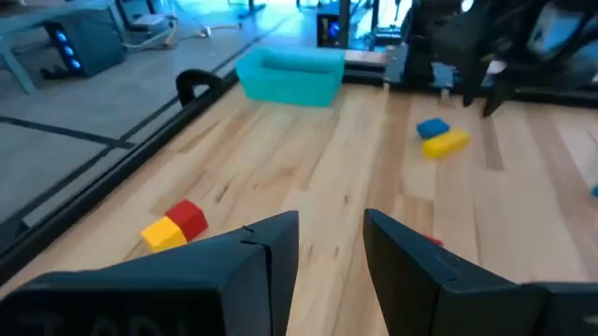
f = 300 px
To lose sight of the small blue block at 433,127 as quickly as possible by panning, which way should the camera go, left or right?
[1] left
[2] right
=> 1
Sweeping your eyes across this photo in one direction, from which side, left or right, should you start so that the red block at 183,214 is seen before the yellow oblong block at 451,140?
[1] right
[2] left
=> 2
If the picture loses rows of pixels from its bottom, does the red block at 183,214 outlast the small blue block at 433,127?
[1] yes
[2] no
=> 2
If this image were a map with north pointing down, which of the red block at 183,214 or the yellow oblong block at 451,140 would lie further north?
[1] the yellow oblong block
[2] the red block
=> 2
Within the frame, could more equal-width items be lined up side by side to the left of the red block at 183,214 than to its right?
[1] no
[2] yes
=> 1
